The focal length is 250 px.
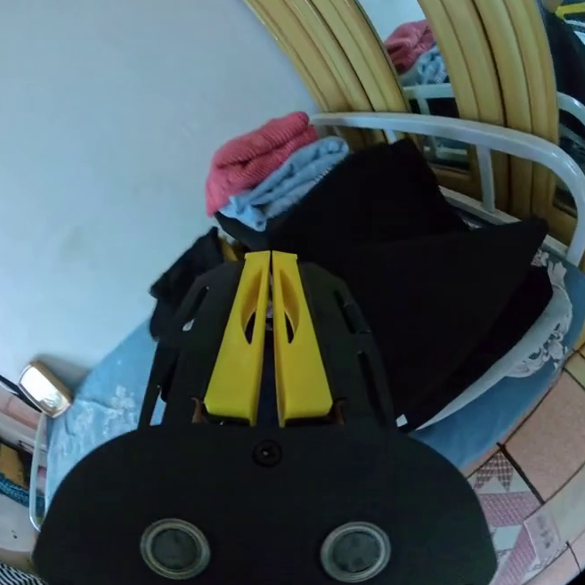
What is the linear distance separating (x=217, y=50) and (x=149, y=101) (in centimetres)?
27.8

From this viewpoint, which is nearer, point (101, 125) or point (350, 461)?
point (350, 461)

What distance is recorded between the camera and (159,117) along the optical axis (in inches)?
22.75

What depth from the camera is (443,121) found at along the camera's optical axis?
375 millimetres

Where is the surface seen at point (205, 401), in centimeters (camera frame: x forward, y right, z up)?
(6.2, -2.3, -3.0)

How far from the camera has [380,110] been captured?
0.547 metres

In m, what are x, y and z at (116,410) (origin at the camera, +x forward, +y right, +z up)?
(0.810, -0.702, -0.512)

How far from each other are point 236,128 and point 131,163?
0.373 m

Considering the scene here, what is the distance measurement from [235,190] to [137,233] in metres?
0.479

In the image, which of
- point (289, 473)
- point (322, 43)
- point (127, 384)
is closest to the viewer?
point (289, 473)

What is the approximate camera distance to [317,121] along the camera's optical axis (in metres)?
0.691

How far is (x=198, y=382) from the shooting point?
0.065 metres

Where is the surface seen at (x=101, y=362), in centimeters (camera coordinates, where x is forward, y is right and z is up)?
(100.8, -94.7, -38.7)

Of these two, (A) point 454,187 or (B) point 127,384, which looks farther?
(B) point 127,384

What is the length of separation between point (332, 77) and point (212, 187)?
507mm

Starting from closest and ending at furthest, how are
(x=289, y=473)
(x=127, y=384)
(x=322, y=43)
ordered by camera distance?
(x=289, y=473) → (x=322, y=43) → (x=127, y=384)

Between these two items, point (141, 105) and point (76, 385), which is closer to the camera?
point (141, 105)

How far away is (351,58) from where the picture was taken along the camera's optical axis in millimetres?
449

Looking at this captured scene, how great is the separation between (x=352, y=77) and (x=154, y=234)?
32.45 inches

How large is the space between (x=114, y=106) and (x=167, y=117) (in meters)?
0.180

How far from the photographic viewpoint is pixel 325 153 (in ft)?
1.767

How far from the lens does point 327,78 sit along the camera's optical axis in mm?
585

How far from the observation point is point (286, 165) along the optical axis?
526mm
